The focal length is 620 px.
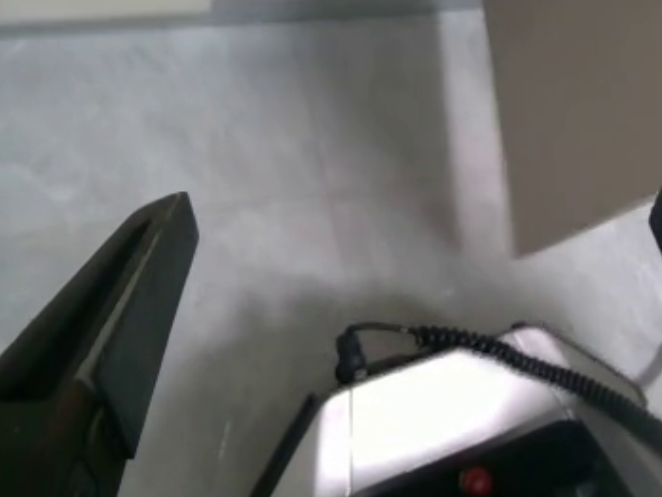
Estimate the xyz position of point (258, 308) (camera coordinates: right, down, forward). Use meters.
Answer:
(-0.091, 0.077, 0.816)

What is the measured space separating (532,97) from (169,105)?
477 mm

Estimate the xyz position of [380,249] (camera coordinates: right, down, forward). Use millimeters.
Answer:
(71, 1, 868)

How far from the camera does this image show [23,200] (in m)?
0.791

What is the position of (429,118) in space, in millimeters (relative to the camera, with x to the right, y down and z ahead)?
(151, -197, 929)

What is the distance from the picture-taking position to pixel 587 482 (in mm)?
597

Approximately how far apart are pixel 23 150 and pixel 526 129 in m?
0.634

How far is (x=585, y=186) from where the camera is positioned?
667mm

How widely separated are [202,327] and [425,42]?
54.4 centimetres

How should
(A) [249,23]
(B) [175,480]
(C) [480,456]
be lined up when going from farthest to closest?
(A) [249,23]
(B) [175,480]
(C) [480,456]

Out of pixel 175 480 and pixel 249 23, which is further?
pixel 249 23

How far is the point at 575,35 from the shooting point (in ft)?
2.218

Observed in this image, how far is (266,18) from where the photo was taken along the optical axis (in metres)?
0.872

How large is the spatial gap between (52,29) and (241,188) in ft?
1.018

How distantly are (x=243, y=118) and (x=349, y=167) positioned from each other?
0.162 m

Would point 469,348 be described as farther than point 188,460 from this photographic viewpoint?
No

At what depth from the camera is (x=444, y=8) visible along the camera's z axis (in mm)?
944

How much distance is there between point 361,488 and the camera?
0.557 meters

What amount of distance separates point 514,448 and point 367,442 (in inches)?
5.76

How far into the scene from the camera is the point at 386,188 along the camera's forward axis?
2.920 feet

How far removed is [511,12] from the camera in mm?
789

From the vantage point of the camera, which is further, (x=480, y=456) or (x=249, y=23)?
(x=249, y=23)

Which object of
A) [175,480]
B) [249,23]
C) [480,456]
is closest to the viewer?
[480,456]
